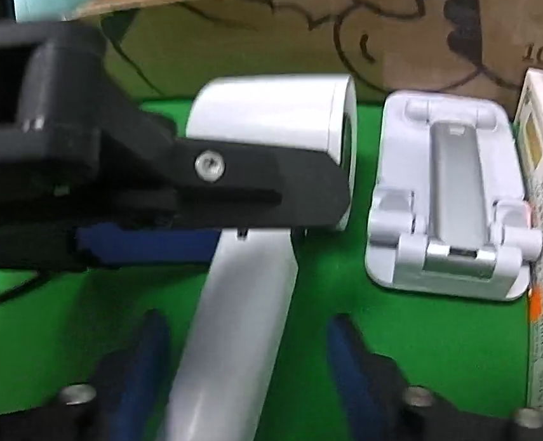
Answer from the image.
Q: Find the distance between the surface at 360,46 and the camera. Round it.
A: 7 inches
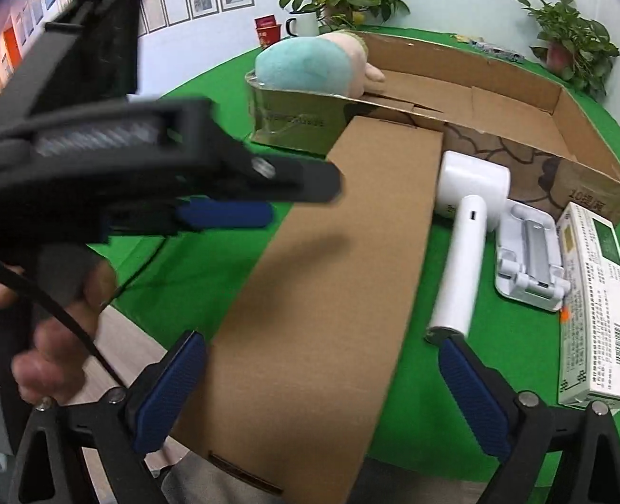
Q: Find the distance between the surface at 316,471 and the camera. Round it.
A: 3 inches
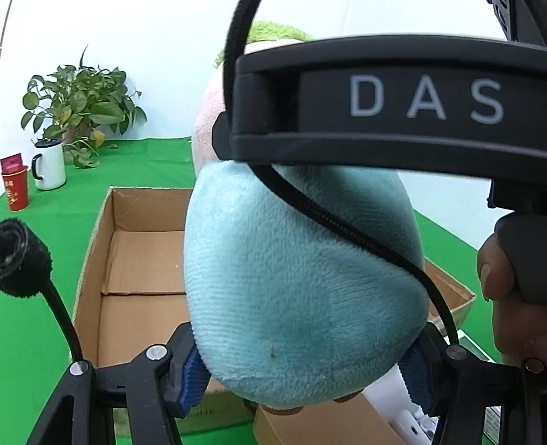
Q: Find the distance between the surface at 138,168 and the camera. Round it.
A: 41 inches
